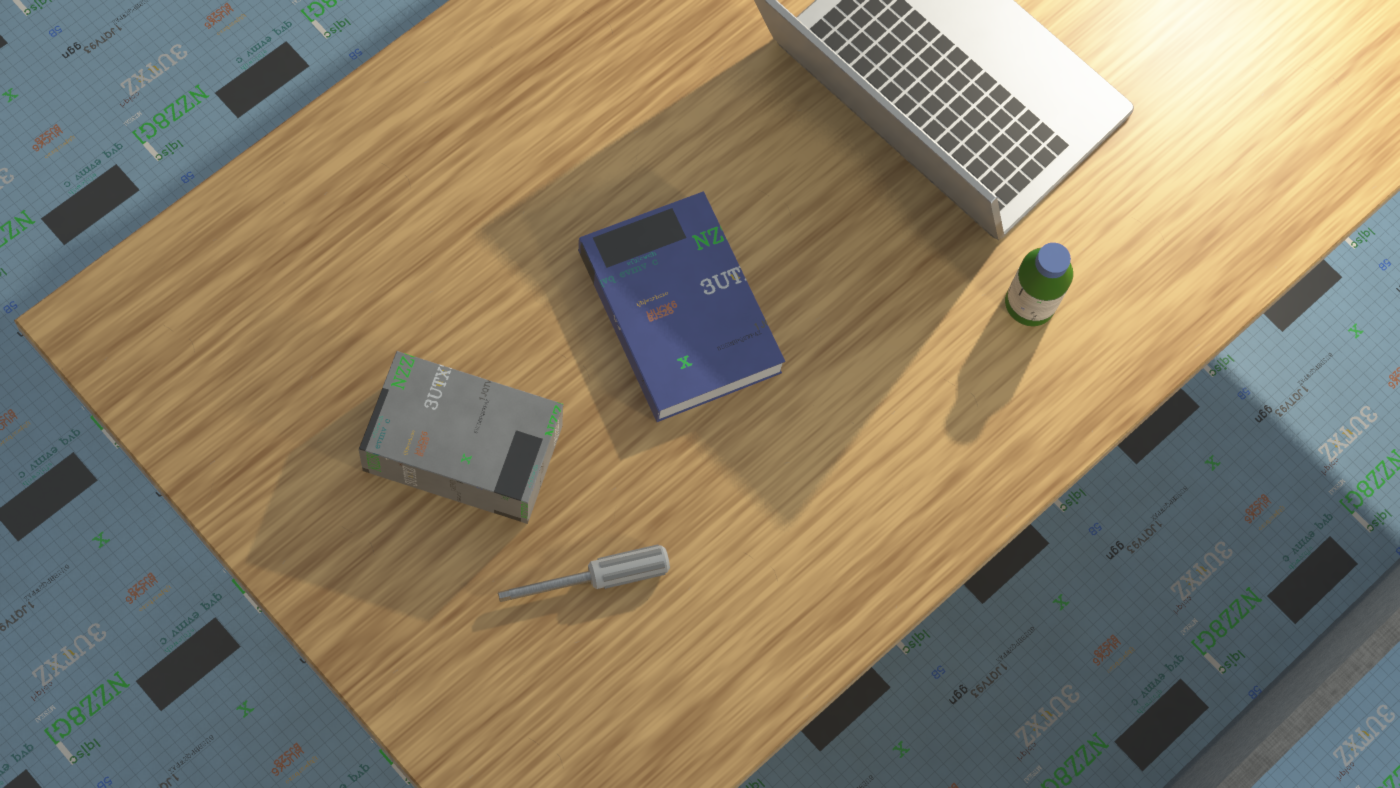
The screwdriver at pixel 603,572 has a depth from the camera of 208 cm.
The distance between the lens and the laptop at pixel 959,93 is 229 cm.
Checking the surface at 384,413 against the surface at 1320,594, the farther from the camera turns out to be the surface at 1320,594.
